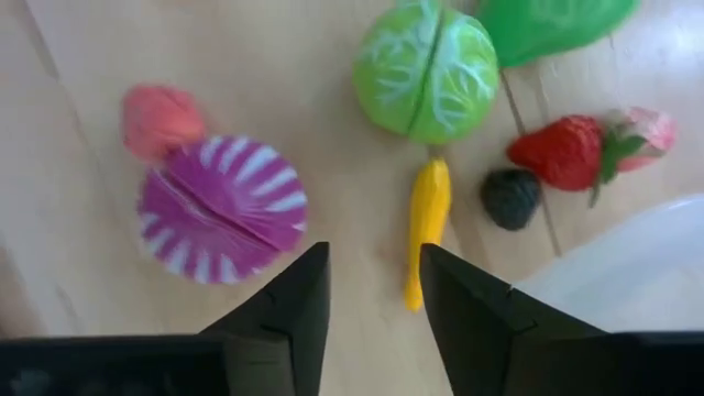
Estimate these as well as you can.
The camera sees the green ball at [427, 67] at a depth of 11.4 cm.
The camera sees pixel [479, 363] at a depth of 7.2 cm.
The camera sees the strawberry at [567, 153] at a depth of 14.3 cm.
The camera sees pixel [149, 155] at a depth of 12.4 cm.
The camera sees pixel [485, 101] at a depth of 12.3 cm.
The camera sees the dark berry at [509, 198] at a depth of 14.9 cm.
